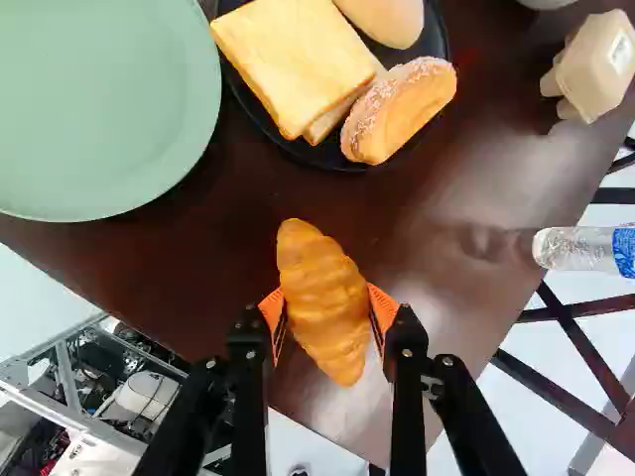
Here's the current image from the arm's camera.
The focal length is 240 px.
**Question:** Need to know if the empty plate at x=100, y=110 is further from the camera than the bottle at x=585, y=249.
A) No B) Yes
**Answer:** A

**Question:** Need to know if point x=431, y=439 is further from the camera than point x=214, y=58.
A) Yes B) No
**Answer:** A

**Question:** I want to know how far point x=146, y=248 is from the camera.
A) 22.9 centimetres B) 10.9 centimetres
**Answer:** A

**Question:** The bottle at x=585, y=249 from the empty plate at x=100, y=110, distance?
A) 54.0 centimetres B) 142.0 centimetres C) 87.6 centimetres D) 230.4 centimetres
**Answer:** A

**Question:** Give me the range from the camera to point x=324, y=133.
A) 24.4 centimetres B) 47.5 centimetres
**Answer:** A

**Question:** Is point x=418, y=101 more than 10 centimetres from where the picture was taken?
A) No B) Yes
**Answer:** B

